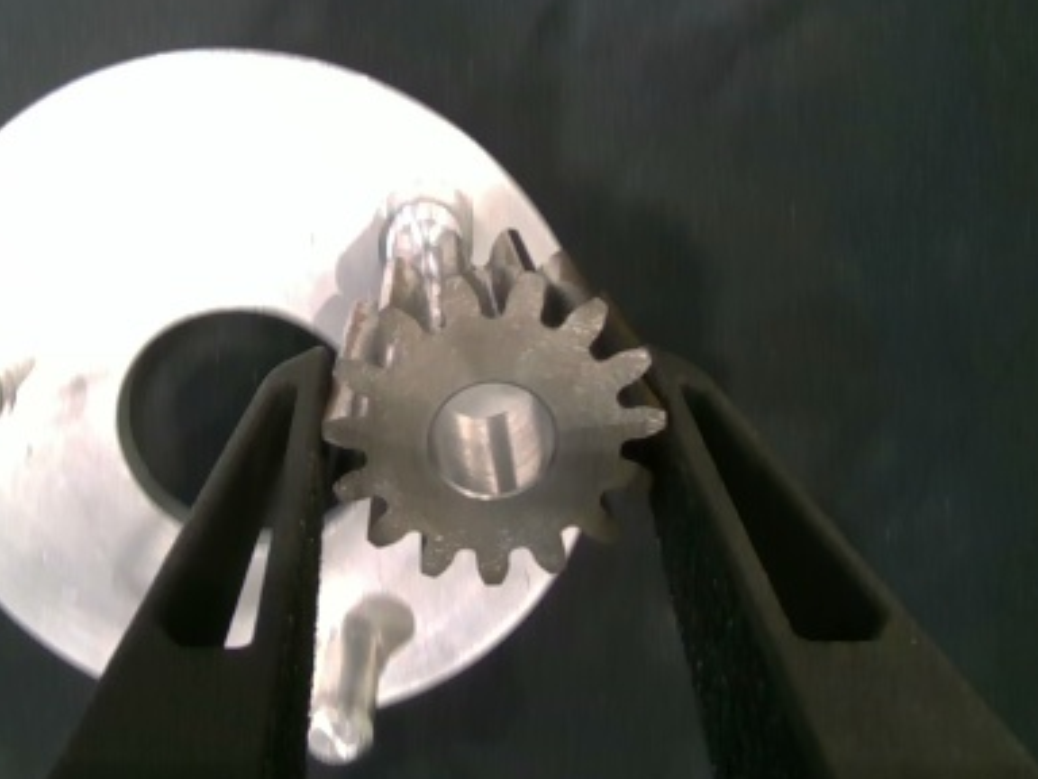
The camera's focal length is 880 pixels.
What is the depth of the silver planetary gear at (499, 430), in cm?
10.7
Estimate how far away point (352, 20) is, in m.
0.15
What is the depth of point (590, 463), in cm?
10.4
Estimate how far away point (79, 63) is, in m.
0.15
